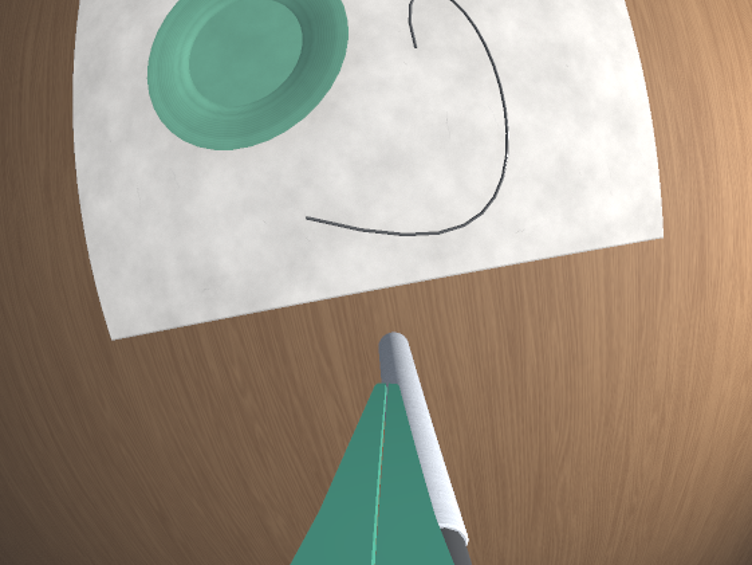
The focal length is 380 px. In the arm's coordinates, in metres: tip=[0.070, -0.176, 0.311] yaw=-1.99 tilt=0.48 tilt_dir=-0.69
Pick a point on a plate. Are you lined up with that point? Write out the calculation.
Plate: at (247, 55)
Going straight down, the gripper lands at: (375, 266)
Offset right in the image ~ -0.125 m
Offset up in the image ~ 0.203 m
Image right, in the arm's axes = (cos(yaw), sin(yaw)) = (cos(-1.99), sin(-1.99)) = (-0.407, -0.913)
Image up, in the arm's axes = (-sin(yaw), cos(yaw)) = (0.913, -0.407)
Move = offset right * image right + offset up * image up = -0.125 * (-0.407, -0.913) + 0.203 * (0.913, -0.407) = (0.236, 0.032) m
New position = tip + move = (0.070, -0.176) + (0.236, 0.032) = (0.306, -0.144) m
Distance to move = sqrt(0.236**2 + 0.032**2) = 0.238 m
Lined up (within 0.02 m)? 0.238 >= 0.02, so no
